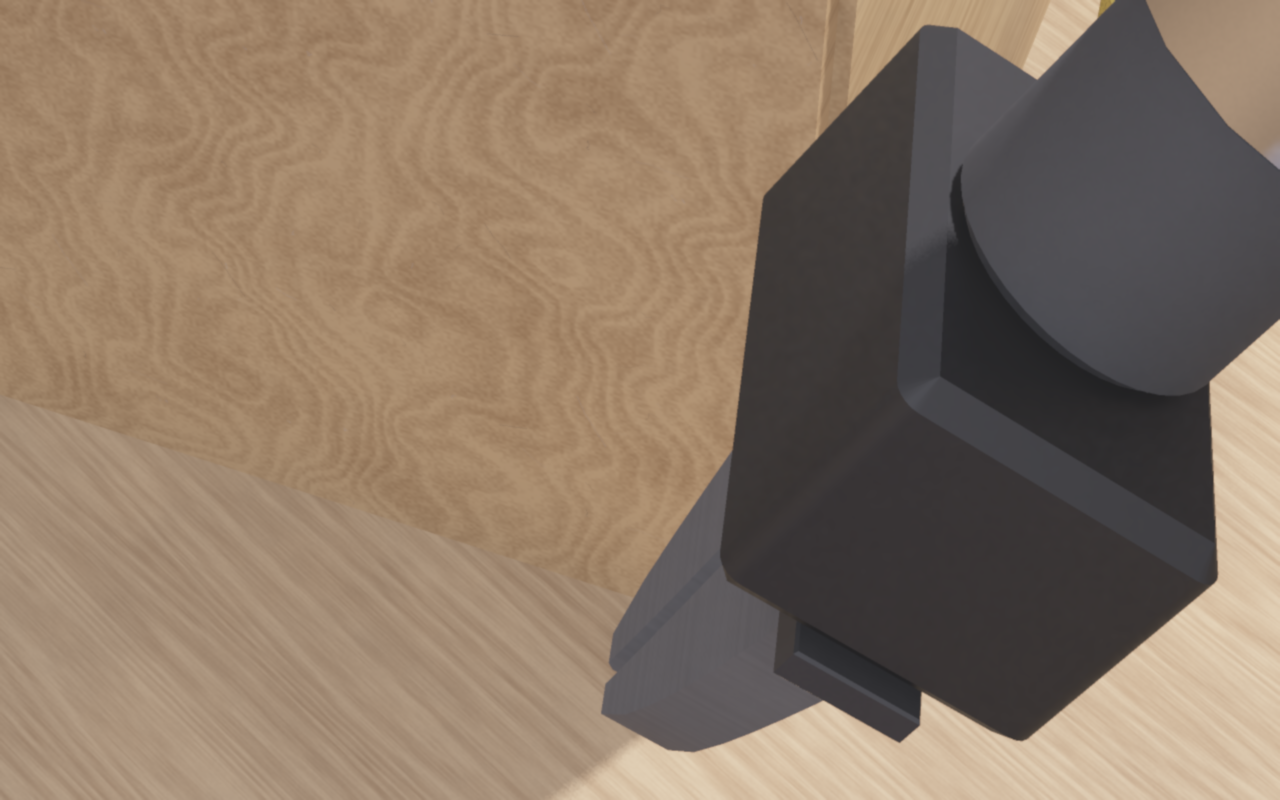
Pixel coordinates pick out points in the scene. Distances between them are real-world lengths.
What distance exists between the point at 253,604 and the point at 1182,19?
1.299 feet

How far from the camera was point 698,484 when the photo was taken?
738 millimetres

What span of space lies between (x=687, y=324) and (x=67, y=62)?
14.5 centimetres

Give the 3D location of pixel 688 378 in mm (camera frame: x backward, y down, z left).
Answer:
(-708, -5, -11)

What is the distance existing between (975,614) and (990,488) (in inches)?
0.97

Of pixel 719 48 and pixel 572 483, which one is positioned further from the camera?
pixel 572 483

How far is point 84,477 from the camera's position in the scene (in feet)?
2.63

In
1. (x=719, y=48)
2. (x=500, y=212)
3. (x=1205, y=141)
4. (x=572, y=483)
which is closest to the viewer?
(x=1205, y=141)

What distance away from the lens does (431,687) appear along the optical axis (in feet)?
2.52

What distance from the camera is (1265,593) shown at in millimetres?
787

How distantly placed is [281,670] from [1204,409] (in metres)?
0.34

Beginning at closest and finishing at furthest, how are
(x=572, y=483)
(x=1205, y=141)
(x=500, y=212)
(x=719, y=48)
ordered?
(x=1205, y=141), (x=719, y=48), (x=500, y=212), (x=572, y=483)

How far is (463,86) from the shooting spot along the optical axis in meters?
0.66

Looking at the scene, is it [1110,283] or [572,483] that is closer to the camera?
[1110,283]

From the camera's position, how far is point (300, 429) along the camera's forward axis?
78.0 cm

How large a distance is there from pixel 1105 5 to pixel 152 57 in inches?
11.37

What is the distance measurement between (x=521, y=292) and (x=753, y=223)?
0.224ft

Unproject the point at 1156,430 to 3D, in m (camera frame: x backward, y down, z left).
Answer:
(-0.472, 0.004, -0.075)

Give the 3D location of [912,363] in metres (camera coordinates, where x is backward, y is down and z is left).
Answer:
(-0.450, -0.005, -0.038)

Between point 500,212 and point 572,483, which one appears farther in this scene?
point 572,483

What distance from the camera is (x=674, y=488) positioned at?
742mm

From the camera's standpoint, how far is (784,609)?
473 mm

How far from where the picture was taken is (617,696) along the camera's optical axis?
1.780 ft
